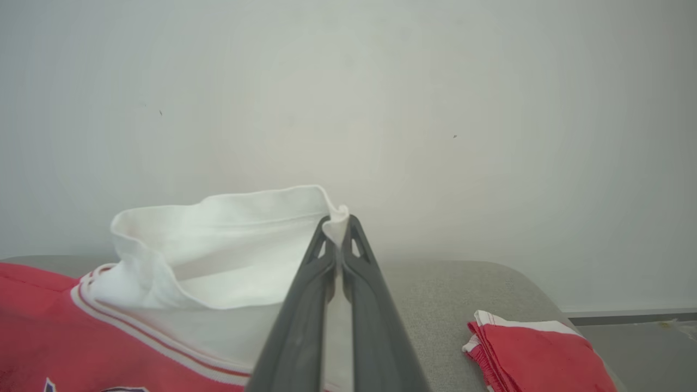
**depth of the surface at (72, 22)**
43.8 cm.

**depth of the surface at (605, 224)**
61.0 cm.

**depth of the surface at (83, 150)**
53.8 cm.

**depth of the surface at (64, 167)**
55.3 cm.

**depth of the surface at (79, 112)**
50.6 cm.

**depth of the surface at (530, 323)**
31.4 cm.

